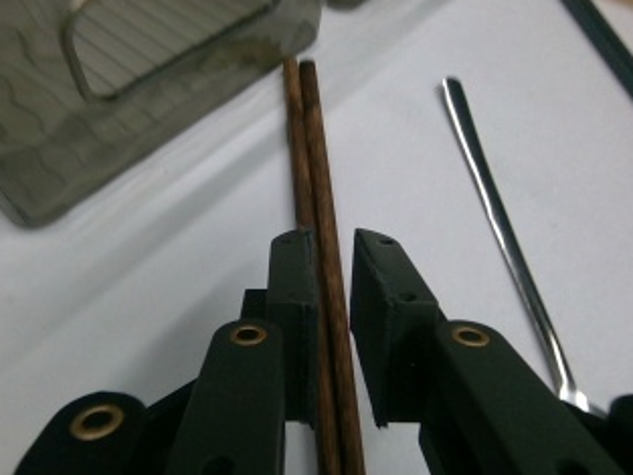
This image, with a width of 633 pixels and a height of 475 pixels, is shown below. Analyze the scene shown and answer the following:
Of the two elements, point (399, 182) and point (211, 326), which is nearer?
point (211, 326)

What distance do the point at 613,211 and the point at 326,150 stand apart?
114mm

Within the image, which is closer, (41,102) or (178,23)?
(41,102)

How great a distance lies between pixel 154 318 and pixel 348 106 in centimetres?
11.7

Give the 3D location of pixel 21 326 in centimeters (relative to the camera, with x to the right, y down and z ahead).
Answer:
(-8.6, 2.6, 12.2)

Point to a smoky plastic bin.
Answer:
(17, 108)

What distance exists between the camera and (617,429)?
56mm

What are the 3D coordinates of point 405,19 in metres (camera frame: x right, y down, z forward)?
(0.045, -0.111, 0.225)

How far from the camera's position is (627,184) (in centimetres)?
18.3

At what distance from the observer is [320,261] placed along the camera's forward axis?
0.136 m

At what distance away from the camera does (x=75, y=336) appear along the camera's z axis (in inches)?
4.85

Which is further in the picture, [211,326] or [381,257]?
[211,326]

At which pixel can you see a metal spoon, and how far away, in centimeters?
(502, 239), 16.0 centimeters

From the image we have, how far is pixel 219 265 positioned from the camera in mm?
141

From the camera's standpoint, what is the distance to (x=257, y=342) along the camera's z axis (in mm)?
67

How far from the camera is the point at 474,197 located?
17.0 centimetres

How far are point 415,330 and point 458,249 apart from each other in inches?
3.47

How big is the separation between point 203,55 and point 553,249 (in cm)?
14.1

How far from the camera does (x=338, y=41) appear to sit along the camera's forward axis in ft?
0.685
